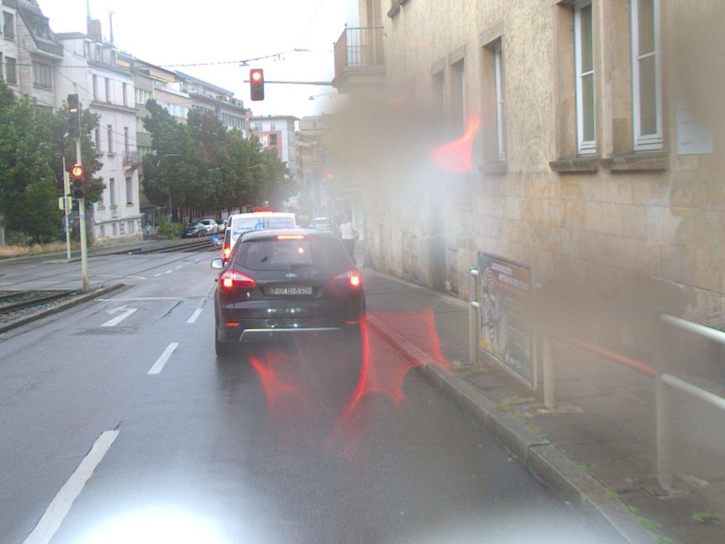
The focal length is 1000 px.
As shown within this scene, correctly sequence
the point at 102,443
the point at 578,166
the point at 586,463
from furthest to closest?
the point at 578,166 → the point at 102,443 → the point at 586,463

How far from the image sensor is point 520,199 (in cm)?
1391

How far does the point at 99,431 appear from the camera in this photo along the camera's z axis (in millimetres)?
7318

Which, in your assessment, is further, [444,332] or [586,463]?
[444,332]

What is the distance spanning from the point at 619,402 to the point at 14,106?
186 feet

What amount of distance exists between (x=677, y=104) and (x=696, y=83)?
358 millimetres

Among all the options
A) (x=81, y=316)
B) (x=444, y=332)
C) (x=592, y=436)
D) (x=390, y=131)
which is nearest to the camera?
(x=592, y=436)

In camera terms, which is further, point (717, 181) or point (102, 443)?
point (717, 181)

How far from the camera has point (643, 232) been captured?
380 inches

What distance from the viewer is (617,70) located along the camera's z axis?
10.1 metres

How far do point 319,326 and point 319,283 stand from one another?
45 cm

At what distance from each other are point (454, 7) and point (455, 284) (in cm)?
482

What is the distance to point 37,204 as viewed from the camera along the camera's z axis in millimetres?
64959

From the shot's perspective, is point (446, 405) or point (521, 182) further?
point (521, 182)

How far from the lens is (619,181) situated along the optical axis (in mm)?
10151

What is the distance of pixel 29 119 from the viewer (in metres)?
58.6

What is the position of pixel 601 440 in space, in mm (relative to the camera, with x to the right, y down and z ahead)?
(1476, 991, 6349)

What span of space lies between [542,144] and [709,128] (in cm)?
463

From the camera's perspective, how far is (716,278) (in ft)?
26.9

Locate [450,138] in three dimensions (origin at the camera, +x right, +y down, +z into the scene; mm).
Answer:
(1611, -2327, 18407)

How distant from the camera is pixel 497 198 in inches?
593

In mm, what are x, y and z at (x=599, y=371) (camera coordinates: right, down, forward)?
(2012, 803, 8707)

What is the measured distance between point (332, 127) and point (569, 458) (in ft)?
88.6
